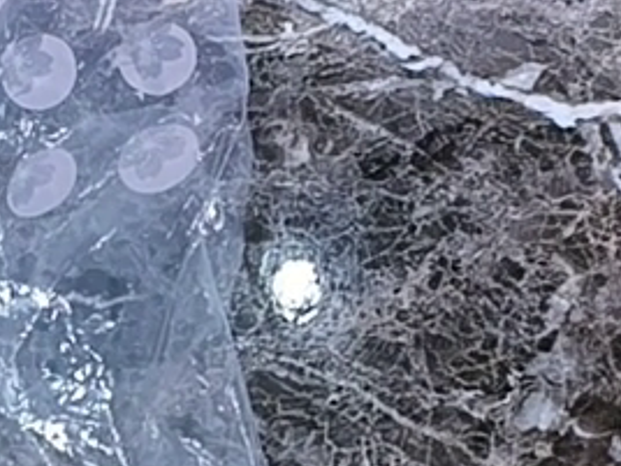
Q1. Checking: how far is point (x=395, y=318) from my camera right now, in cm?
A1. 22.9 centimeters

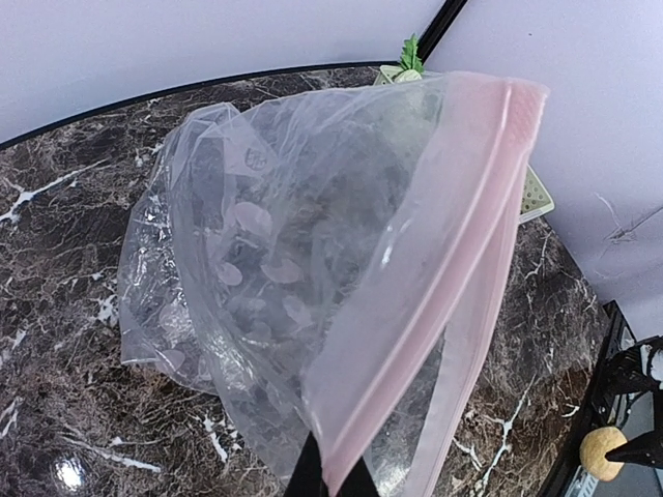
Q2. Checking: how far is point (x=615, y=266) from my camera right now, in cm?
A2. 58.0 centimeters

